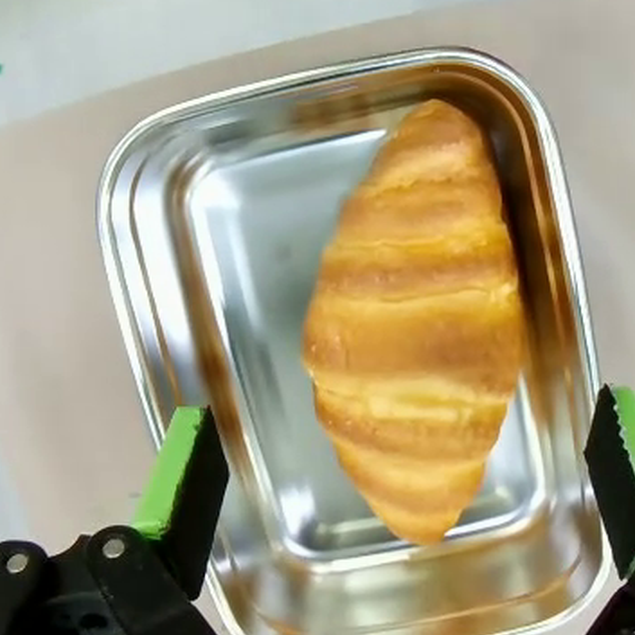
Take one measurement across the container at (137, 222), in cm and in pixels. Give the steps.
Physical span ≈ 13.0 cm
Opposite edges: (142, 409), (590, 319)
Span in pixels = √((590 - 142)² + (409 - 319)²) = 457 px
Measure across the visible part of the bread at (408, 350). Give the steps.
Physical span ≈ 11.5 cm
Opposite edges: (355, 486), (488, 150)
Span in pixels = √((488 - 355)² + (486 - 150)²) = 361 px
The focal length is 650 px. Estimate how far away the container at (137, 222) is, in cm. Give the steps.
Distance from the camera = focal length · physical span / span in pixels = 650 · 13.0 / 457 = 18.5 cm
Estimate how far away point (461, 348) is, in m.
0.182
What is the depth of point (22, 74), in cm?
111.6
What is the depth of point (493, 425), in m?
0.191
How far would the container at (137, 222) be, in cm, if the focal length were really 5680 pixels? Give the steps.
Distance from the camera = focal length · physical span / span in pixels = 5680 · 13.0 / 457 = 161.6 cm
